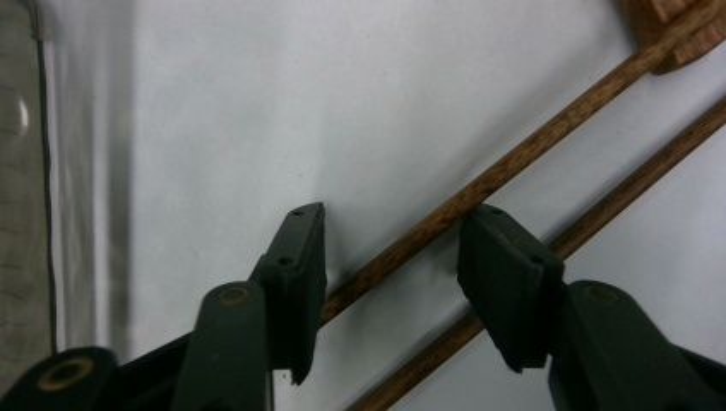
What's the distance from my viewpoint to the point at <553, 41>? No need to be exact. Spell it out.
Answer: four inches
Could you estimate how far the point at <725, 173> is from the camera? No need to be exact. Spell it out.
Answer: four inches
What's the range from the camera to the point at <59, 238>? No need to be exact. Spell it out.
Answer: four inches
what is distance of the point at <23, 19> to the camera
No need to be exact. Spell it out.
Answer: four inches
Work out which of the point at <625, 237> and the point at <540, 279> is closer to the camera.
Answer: the point at <540, 279>
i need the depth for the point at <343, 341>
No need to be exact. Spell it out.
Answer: five inches
